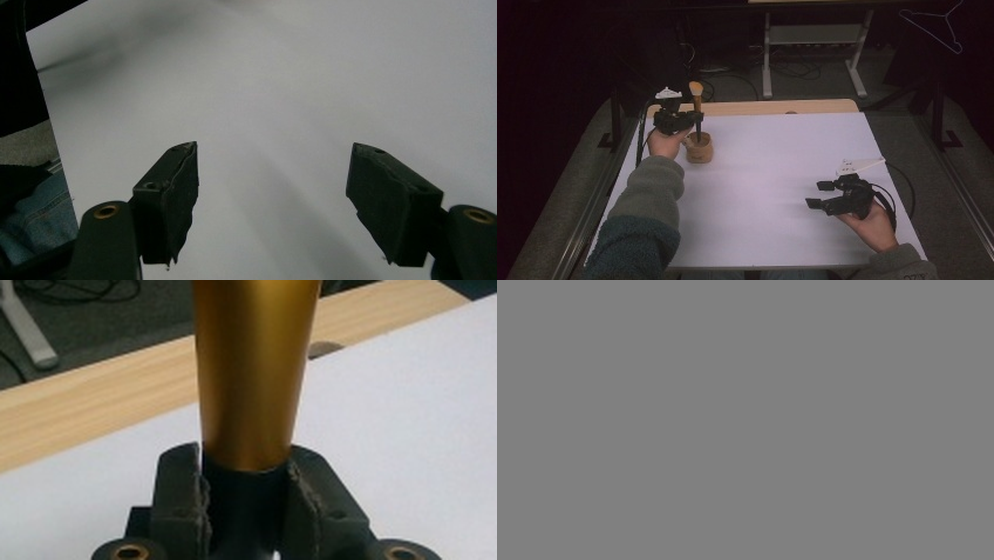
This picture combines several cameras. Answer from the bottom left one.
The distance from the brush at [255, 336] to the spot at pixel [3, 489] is 24.6 centimeters.
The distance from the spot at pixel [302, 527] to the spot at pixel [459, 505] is 28.2 centimeters.
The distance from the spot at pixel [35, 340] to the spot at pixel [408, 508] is 123.5 centimeters.
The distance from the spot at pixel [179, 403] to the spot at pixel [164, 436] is 6.1 centimeters.
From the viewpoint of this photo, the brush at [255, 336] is 7.5 centimeters away.
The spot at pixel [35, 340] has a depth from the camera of 128.1 centimeters.
